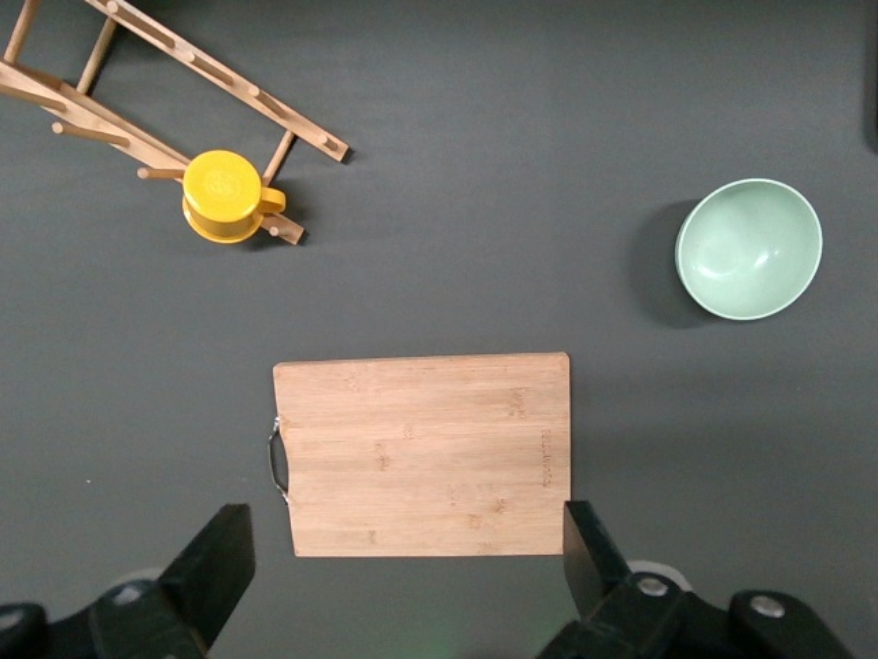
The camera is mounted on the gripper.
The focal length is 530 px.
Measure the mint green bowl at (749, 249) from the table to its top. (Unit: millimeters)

Approx. 45 millimetres.

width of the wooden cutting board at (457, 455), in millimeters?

Approx. 323 millimetres.

